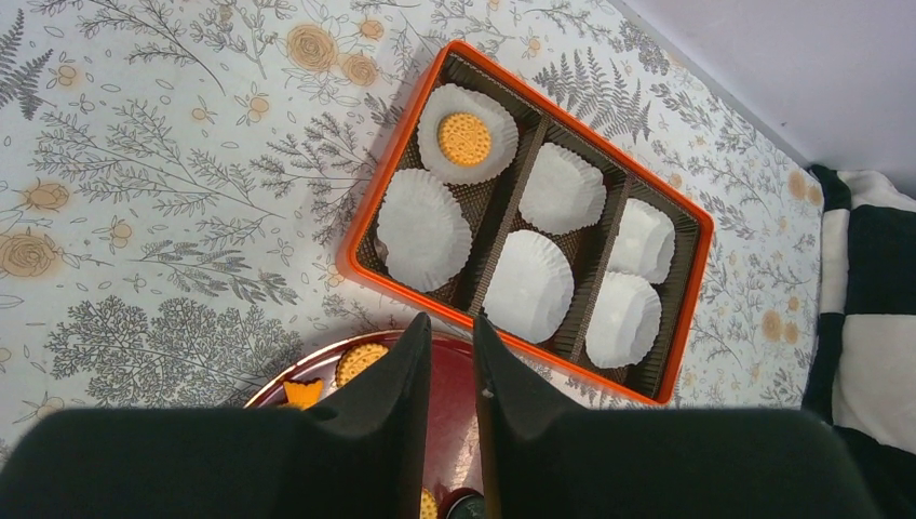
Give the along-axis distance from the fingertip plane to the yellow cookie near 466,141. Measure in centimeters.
26.1 cm
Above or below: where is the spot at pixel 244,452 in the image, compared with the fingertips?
Below
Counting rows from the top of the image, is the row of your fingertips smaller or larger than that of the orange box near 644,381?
Smaller
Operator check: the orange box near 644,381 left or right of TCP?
Right
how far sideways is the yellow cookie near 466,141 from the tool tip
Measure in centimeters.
Right 0.7 cm
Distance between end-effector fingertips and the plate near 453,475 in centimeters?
28.5 cm
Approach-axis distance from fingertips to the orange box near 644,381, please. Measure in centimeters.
11.9 cm
